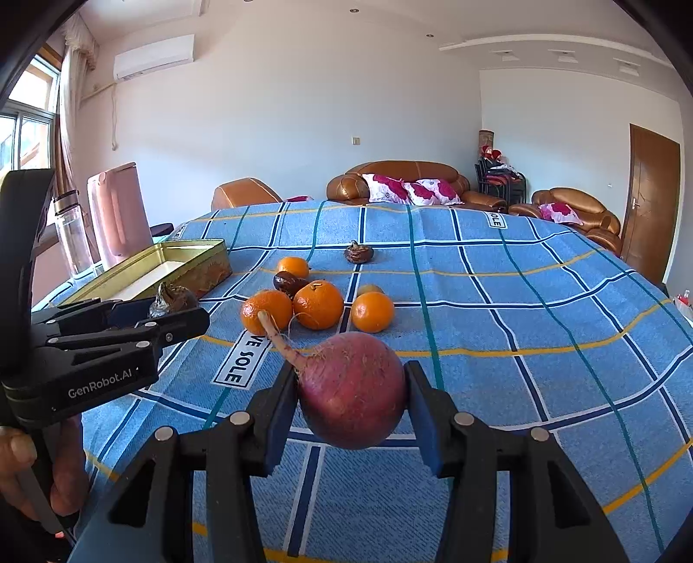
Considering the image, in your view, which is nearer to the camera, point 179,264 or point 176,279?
point 176,279

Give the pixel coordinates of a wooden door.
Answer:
(654, 199)

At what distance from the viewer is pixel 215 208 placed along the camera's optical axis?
1.670 m

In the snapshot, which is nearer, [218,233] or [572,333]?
[572,333]

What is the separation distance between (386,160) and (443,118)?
4.536 ft

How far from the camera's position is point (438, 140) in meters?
3.123

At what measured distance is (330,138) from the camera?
8.100 feet

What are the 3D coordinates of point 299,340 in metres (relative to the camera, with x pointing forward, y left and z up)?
(0.229, 0.044, -0.037)

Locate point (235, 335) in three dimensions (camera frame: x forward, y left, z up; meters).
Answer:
(0.236, 0.109, -0.036)

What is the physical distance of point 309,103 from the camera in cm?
217.5

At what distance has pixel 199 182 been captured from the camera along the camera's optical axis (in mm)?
2022

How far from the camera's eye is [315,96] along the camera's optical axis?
2164mm

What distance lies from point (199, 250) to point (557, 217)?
3404 mm

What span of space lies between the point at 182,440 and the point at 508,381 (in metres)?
0.206

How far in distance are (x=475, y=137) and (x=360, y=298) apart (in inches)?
182.77

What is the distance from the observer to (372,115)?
255.8 centimetres

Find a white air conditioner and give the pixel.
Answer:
[153,56]

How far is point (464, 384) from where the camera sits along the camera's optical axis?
173 mm

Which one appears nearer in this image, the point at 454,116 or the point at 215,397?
the point at 215,397
